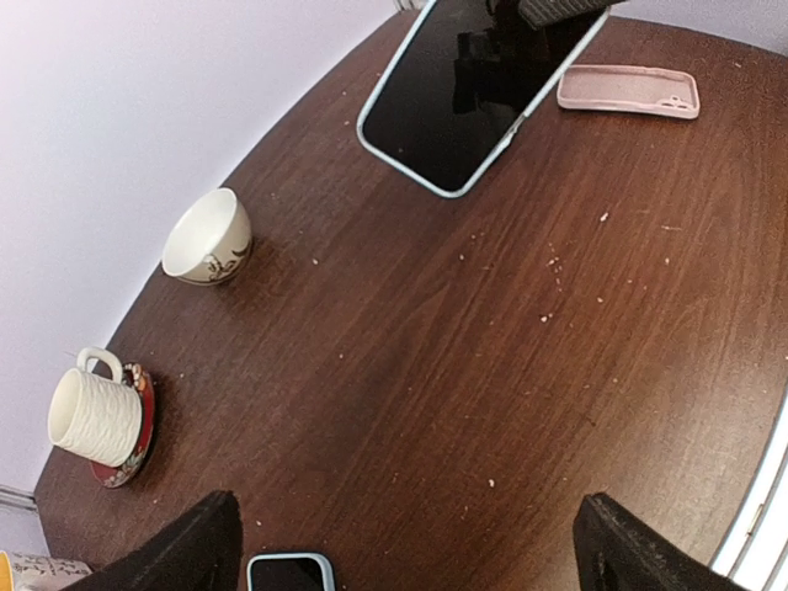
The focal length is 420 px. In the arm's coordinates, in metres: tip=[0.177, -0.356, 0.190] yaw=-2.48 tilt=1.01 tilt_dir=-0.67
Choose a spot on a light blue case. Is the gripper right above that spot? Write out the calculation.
Light blue case: at (581, 46)
Going straight down, the gripper lands at: (509, 525)
Error right in the image ≈ 0.089 m
Error up in the image ≈ 0.186 m
Image right, in the arm's axes = (cos(yaw), sin(yaw)) = (cos(-2.48), sin(-2.48)) = (-0.789, -0.614)
Image up, in the arm's axes = (-sin(yaw), cos(yaw)) = (0.614, -0.789)
Move = error right · image right + error up · image up = 0.089 · (-0.789, -0.614) + 0.186 · (0.614, -0.789) = (0.044, -0.201) m
Target = tip + move = (0.177, -0.356) + (0.044, -0.201) = (0.221, -0.557) m
Length of the move = √(0.044² + (-0.201)²) = 0.206 m
Lined up (within 0.02 m)? 0.206 ≥ 0.02, so no
